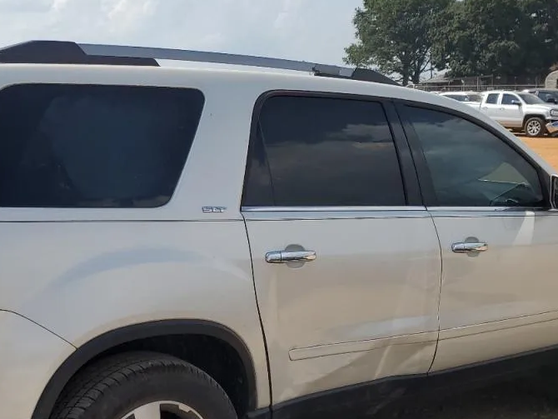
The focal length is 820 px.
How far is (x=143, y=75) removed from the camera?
10.00 feet

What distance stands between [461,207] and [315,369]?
113cm

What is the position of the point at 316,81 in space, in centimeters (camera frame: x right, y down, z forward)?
(15, -54, 359)

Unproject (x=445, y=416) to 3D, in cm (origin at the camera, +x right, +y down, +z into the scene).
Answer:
(94, 117, 468)

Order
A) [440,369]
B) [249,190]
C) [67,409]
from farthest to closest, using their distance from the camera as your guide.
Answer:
[440,369] > [249,190] > [67,409]

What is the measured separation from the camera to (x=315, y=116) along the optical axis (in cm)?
355

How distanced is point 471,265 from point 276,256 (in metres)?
1.16

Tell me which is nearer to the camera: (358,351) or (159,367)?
(159,367)

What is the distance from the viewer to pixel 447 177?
13.1 ft

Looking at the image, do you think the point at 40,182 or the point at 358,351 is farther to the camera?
the point at 358,351

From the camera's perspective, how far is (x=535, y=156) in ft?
14.5

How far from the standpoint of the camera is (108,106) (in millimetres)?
2925

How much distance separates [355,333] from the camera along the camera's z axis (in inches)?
136

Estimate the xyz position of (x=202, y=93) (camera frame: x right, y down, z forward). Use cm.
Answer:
(-29, -44, 318)

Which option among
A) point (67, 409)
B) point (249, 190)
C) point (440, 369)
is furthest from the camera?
point (440, 369)

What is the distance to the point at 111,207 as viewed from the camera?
9.15 ft

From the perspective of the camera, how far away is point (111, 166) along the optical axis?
9.37 ft

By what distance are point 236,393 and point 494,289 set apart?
1.47 m

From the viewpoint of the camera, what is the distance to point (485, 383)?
415cm

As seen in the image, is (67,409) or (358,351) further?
(358,351)

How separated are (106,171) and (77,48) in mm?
547

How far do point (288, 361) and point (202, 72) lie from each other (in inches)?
46.3

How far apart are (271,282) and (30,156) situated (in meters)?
1.03
